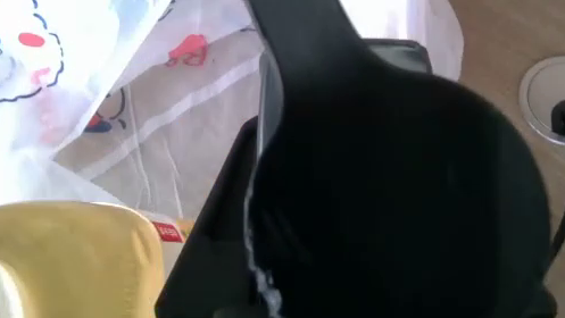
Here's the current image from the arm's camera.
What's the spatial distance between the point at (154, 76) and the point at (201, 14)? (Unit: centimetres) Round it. 5
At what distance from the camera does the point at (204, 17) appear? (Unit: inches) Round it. 8
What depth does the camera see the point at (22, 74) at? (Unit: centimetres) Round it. 20
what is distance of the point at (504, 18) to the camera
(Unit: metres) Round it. 0.24
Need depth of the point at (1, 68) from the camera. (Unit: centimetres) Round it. 19
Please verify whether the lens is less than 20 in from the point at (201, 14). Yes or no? yes
